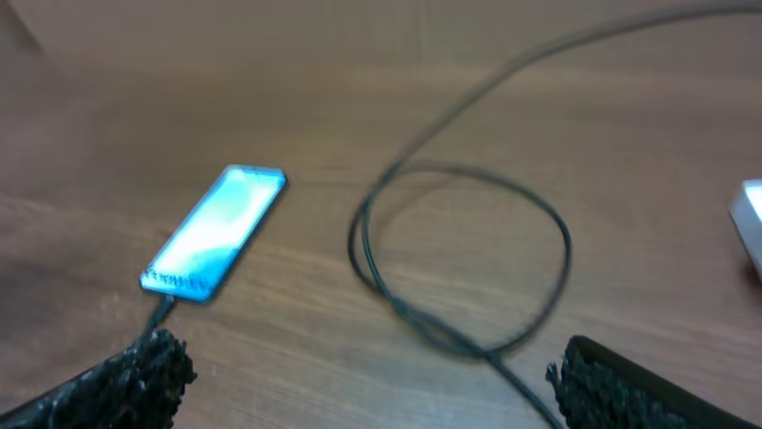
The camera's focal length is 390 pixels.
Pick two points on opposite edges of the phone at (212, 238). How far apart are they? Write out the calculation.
Physical span: about 15.9 cm
Edge pixels: (170, 293), (268, 168)
Apparent span = sqrt((268 - 170)^2 + (293 - 168)^2) = 159 px
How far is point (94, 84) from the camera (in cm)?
67.4
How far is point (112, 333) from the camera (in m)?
0.31
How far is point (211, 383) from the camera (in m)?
0.27
